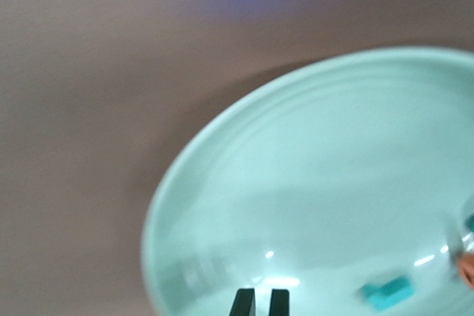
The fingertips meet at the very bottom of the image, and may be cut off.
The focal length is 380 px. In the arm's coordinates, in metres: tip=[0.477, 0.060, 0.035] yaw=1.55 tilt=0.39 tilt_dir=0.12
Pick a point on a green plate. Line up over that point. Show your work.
Green plate: pixel (366, 164)
Going straight down, the gripper lands at: (263, 260)
Offset right in the image: about 0.047 m
Offset up in the image: about 0.053 m
Image right, in the arm's axes = (cos(yaw), sin(yaw)) = (cos(1.55), sin(1.55)) = (0.021, 1.000)
Image up, in the arm's axes = (-sin(yaw), cos(yaw)) = (-1.000, 0.021)
Move = offset right * image right + offset up * image up = 0.047 * (0.021, 1.000) + 0.053 * (-1.000, 0.021) = (-0.052, 0.048) m
Goal = tip + move = (0.477, 0.060) + (-0.052, 0.048) = (0.425, 0.108) m
Distance to move = sqrt((-0.052)^2 + 0.048^2) = 0.071 m
Lined up before the move (within 0.02 m)? 0.071 >= 0.02, so no
